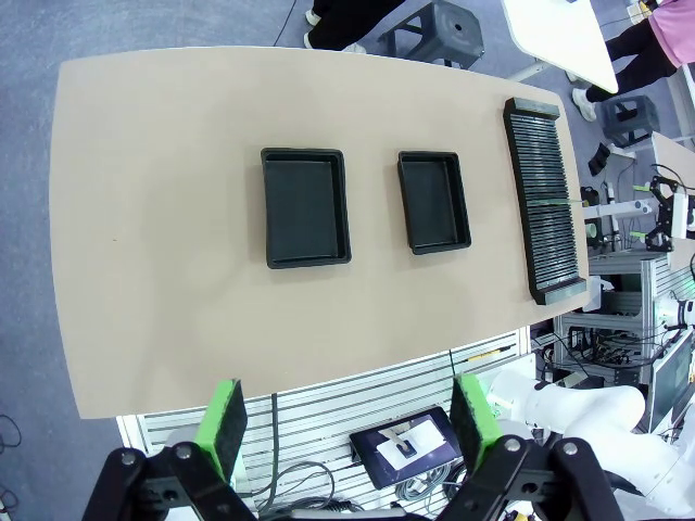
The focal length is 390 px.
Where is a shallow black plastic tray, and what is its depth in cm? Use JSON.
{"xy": [305, 179], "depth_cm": 64.2}
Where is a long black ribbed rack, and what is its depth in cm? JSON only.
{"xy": [556, 281], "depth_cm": 85.2}
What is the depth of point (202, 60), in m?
0.57
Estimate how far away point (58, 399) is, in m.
1.14
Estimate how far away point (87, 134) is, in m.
0.50
